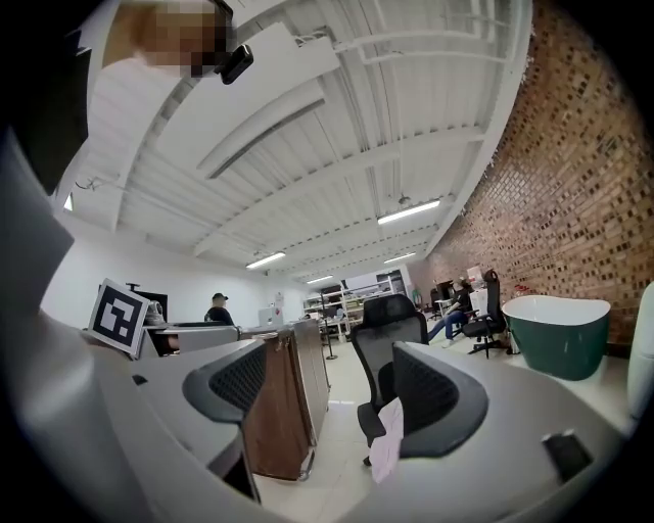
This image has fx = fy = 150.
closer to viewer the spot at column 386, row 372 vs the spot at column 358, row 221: The spot at column 386, row 372.
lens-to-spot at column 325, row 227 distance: 11 feet.
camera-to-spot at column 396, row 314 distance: 3 feet.
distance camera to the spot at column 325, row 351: 13 feet.
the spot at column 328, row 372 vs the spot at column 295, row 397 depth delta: 6 feet.
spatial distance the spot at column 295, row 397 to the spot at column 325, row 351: 12 feet.
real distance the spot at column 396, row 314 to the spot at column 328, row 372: 8 feet.
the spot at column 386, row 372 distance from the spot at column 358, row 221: 10 feet.
